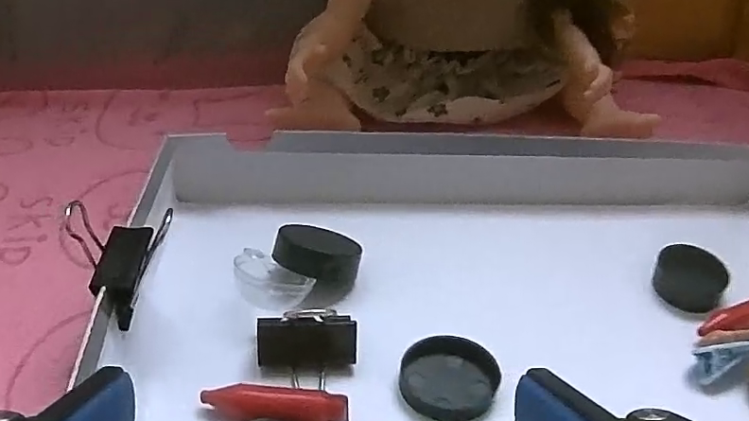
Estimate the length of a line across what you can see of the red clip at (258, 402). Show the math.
Real size ≈ 4.7 cm
Opposite edges: (199, 397), (348, 412)
Size in pixels = √((348 − 199)² + (412 − 397)²) = 150 px
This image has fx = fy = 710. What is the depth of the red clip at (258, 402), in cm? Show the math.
Depth = focal length × real size ÷ size in pixels = 710 × 4.7 ÷ 150 = 22.2 cm
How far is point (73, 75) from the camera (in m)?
0.44
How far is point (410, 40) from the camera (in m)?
0.40
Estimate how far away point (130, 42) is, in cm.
44.6
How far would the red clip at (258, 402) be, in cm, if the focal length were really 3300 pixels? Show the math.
Depth = focal length × real size ÷ size in pixels = 3300 × 4.7 ÷ 150 = 103.4 cm
